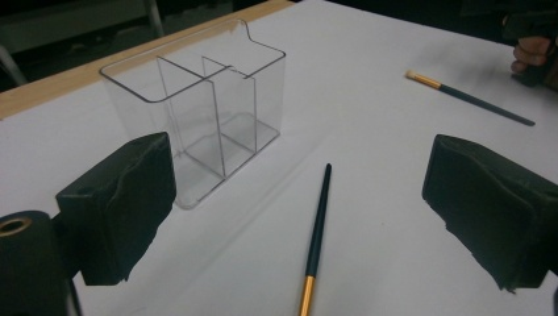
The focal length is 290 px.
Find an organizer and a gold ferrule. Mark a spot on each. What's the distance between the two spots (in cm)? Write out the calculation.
Organizer: pixel (194, 88), depth ≈ 17.2 cm
Gold ferrule: pixel (308, 282), depth ≈ 18.3 cm
Offset across the image ≈ 14.0 cm
Depth offset = 18.3 - 17.2 = 1.1 cm
Total distance = sqrt(offset across the image^2 + depth offset^2) = sqrt(14.0^2 + 1.1^2) = 14.0 cm
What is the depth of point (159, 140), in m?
0.084
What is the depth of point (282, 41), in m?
0.468
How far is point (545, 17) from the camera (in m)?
0.294
